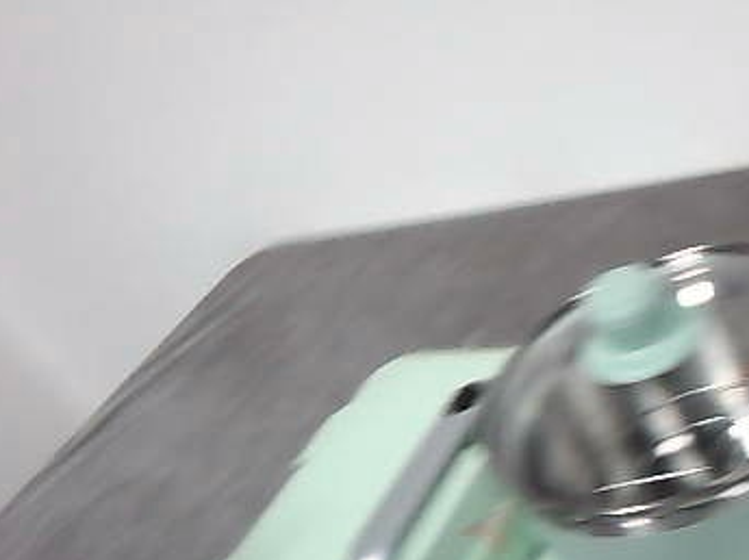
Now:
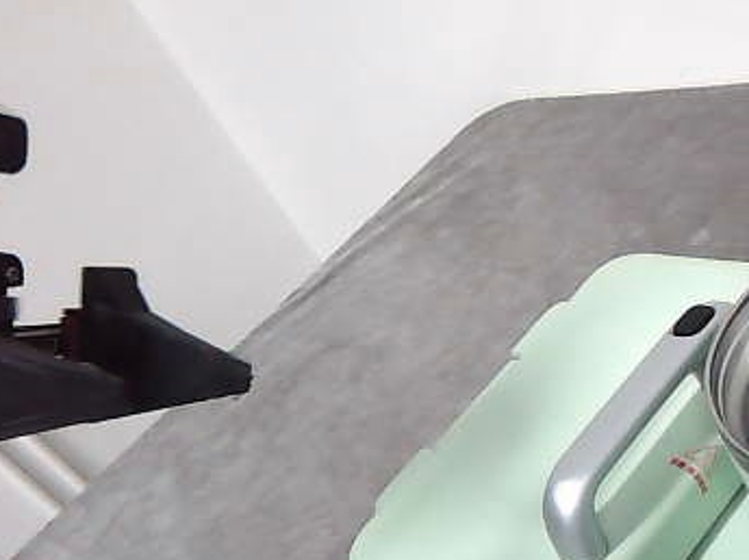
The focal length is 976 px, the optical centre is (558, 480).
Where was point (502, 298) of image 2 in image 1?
[287, 420]
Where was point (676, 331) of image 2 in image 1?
[452, 408]
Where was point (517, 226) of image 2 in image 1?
[294, 353]
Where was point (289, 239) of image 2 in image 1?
[52, 400]
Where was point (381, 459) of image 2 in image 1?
out of view
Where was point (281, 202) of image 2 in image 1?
[39, 364]
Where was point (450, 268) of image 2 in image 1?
[230, 399]
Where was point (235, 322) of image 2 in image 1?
out of view
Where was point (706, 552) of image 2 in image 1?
out of view
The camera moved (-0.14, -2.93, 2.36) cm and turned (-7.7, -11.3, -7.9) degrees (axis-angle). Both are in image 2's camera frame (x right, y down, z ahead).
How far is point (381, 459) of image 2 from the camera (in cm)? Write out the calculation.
In image 1: out of view, so can't triangulate
Depth ~ 71.2 cm
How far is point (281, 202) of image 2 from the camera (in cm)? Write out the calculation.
In image 1: (39, 364)
Lens distortion: small
Corrected for the turn = (39, 364) rotated by (7.7, 11.3, 7.9) degrees = (282, 188)
Disparity in y = 188 - 202 = -14 px
Pixels from centre = 188 - 480 = -292 px
Depth = (focal length * move down - pixels from centre * move ahead) / disparity = (976 * (-2.93) - (-292) * 2.36) / (-14) = (-2859.68 - (-689.12)) / (-14) = -2170.56 / (-14) = 155.0 cm
